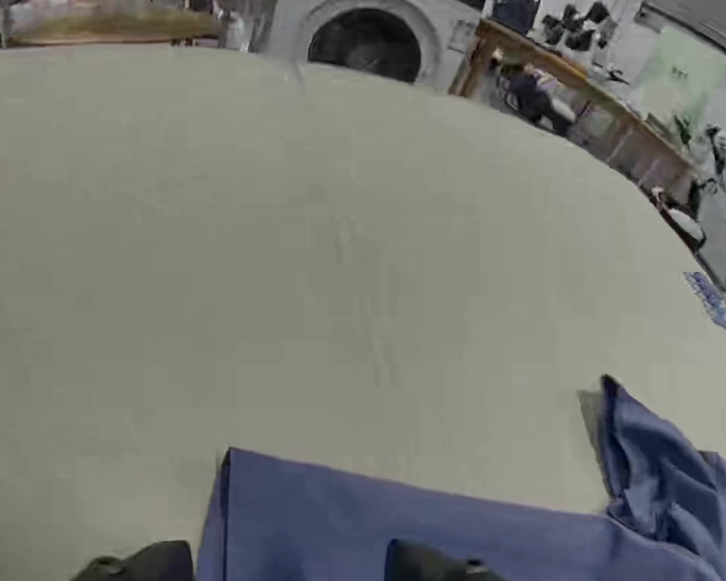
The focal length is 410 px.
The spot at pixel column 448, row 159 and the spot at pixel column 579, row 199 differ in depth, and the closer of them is the spot at pixel column 448, row 159.
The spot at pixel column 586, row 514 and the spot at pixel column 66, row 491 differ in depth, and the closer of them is the spot at pixel column 66, row 491.
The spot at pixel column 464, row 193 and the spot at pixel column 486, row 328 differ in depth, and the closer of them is the spot at pixel column 486, row 328.
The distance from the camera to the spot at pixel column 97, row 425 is 12.7 centimeters.
